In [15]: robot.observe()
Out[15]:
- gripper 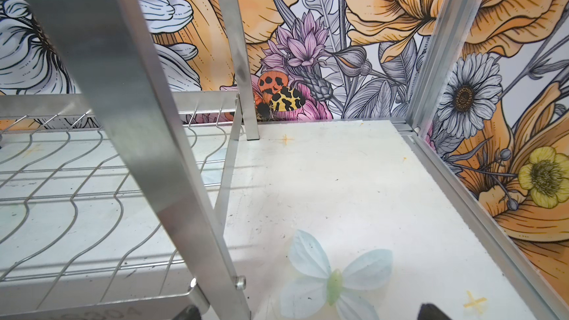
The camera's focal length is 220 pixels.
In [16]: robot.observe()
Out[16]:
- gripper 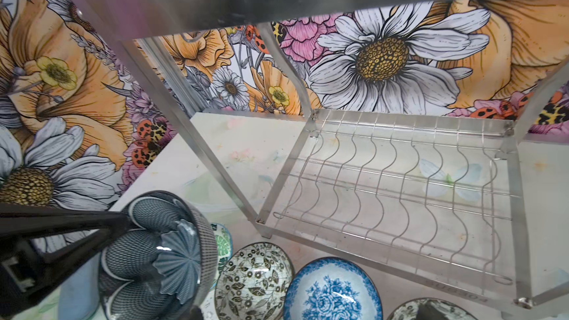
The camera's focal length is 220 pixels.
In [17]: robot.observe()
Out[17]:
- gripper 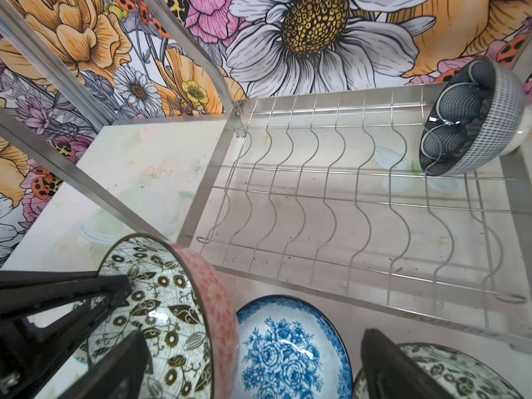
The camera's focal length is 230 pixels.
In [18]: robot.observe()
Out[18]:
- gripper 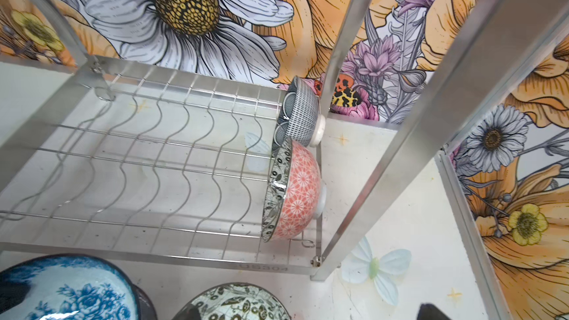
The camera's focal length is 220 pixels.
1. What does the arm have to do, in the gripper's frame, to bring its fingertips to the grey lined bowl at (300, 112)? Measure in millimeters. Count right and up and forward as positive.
[-8, 45, 231]
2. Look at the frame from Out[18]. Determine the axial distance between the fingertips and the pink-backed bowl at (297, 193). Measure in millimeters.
126
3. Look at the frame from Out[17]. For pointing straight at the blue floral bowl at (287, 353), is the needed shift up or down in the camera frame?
down
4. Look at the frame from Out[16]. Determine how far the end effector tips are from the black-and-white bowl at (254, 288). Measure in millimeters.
292
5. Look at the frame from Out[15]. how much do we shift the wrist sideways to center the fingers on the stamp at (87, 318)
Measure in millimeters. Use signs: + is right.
-126
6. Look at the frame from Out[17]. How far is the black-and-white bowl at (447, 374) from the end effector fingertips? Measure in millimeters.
199
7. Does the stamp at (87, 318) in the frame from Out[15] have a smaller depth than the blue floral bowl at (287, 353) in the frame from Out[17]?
Yes.
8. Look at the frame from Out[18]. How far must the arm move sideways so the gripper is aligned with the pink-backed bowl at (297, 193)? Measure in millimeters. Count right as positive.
-10
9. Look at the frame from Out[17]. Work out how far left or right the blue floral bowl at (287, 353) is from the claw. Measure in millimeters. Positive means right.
37
